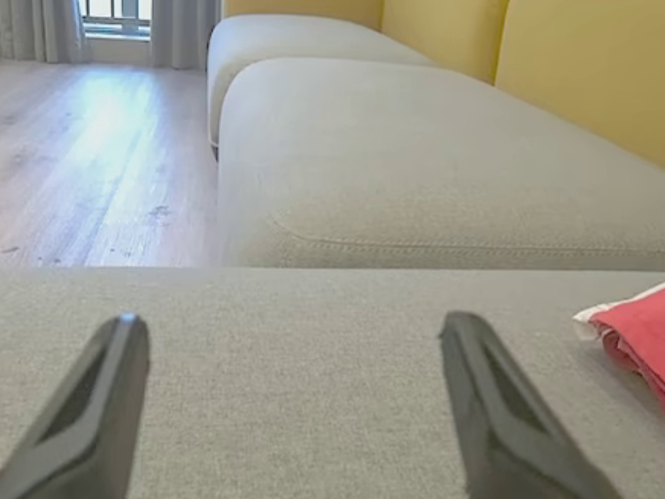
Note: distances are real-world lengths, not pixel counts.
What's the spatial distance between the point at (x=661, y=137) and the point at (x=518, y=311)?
approximately 75.3 centimeters

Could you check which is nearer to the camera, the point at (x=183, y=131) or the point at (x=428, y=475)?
the point at (x=428, y=475)

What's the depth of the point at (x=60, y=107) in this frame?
approximately 263.2 centimeters

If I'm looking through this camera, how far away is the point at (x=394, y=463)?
approximately 29.2 centimeters

